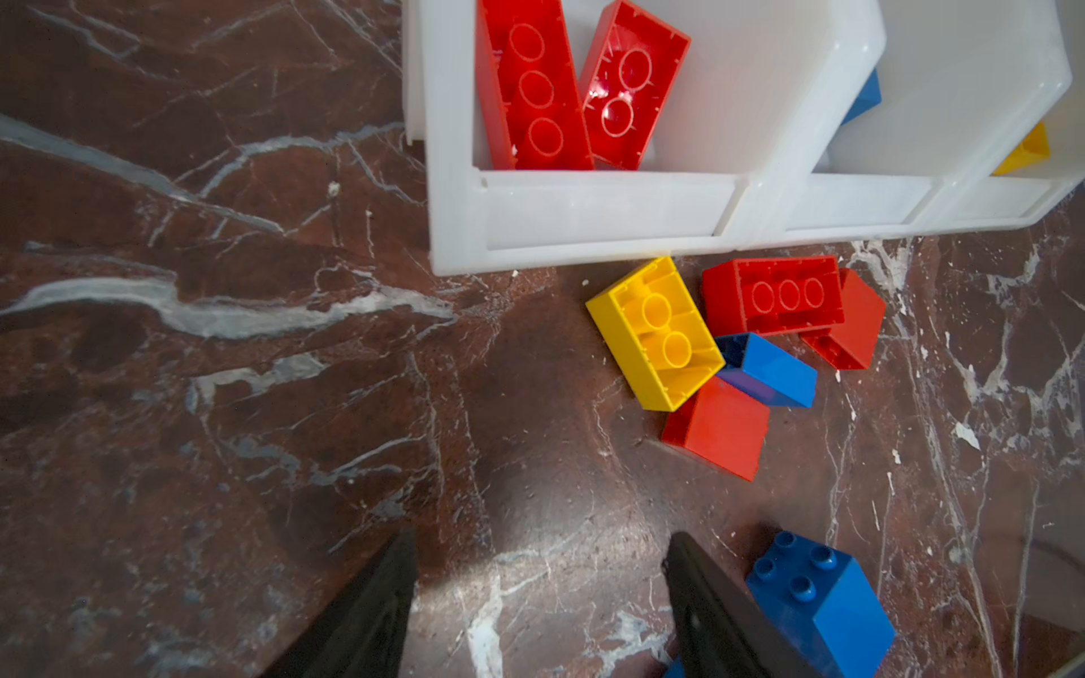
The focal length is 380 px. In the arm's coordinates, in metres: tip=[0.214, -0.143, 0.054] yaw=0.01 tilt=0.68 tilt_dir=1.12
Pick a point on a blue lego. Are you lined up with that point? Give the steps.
Blue lego: at (763, 370)
Where the gripper would land if lowered straight down: (491, 504)
Error right in the picture ≈ 0.098 m
Error up in the picture ≈ 0.045 m
Picture right, in the arm's axes = (cos(yaw), sin(yaw)) = (cos(0.01), sin(0.01)) = (1.000, 0.010)
Picture up, in the arm's axes = (-sin(yaw), cos(yaw)) = (-0.010, 1.000)
Move = error right * picture right + error up * picture up = 0.098 * (1.000, 0.010) + 0.045 * (-0.010, 1.000) = (0.098, 0.046) m
Goal = tip + move = (0.214, -0.143) + (0.098, 0.046) = (0.312, -0.097) m
Length of the move = sqrt(0.098^2 + 0.046^2) = 0.108 m
Lined up (within 0.02 m)? 0.108 >= 0.02, so no
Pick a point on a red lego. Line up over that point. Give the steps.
Red lego: at (638, 50)
Where the gripper would land if lowered straight down: (491, 504)
Error right in the picture ≈ 0.047 m
Error up in the picture ≈ 0.157 m
Picture right, in the arm's axes = (cos(yaw), sin(yaw)) = (cos(0.01), sin(0.01)) = (1.000, 0.010)
Picture up, in the arm's axes = (-sin(yaw), cos(yaw)) = (-0.010, 1.000)
Move = error right * picture right + error up * picture up = 0.047 * (1.000, 0.010) + 0.157 * (-0.010, 1.000) = (0.045, 0.157) m
Goal = tip + move = (0.214, -0.143) + (0.045, 0.157) = (0.259, 0.014) m
Length of the move = sqrt(0.045^2 + 0.157^2) = 0.163 m
Lined up already (within 0.02 m)? 0.163 >= 0.02, so no
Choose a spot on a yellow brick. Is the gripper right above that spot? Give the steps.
Yellow brick: at (646, 316)
Where the gripper would land if lowered straight down: (491, 504)
Error right in the picture ≈ 0.057 m
Error up in the picture ≈ 0.064 m
Picture right, in the arm's axes = (cos(yaw), sin(yaw)) = (cos(0.01), sin(0.01)) = (1.000, 0.010)
Picture up, in the arm's axes = (-sin(yaw), cos(yaw)) = (-0.010, 1.000)
Move = error right * picture right + error up * picture up = 0.057 * (1.000, 0.010) + 0.064 * (-0.010, 1.000) = (0.056, 0.065) m
Goal = tip + move = (0.214, -0.143) + (0.056, 0.065) = (0.270, -0.078) m
Length of the move = sqrt(0.056^2 + 0.065^2) = 0.086 m
Lined up (within 0.02 m)? 0.086 >= 0.02, so no
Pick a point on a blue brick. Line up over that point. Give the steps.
Blue brick: at (868, 104)
Where the gripper would land if lowered straight down: (491, 504)
Error right in the picture ≈ 0.178 m
Error up in the picture ≈ 0.167 m
Picture right, in the arm's axes = (cos(yaw), sin(yaw)) = (cos(0.01), sin(0.01)) = (1.000, 0.010)
Picture up, in the arm's axes = (-sin(yaw), cos(yaw)) = (-0.010, 1.000)
Move = error right * picture right + error up * picture up = 0.178 * (1.000, 0.010) + 0.167 * (-0.010, 1.000) = (0.176, 0.169) m
Goal = tip + move = (0.214, -0.143) + (0.176, 0.169) = (0.390, 0.026) m
Length of the move = sqrt(0.176^2 + 0.169^2) = 0.244 m
Lined up already (within 0.02 m)? 0.244 >= 0.02, so no
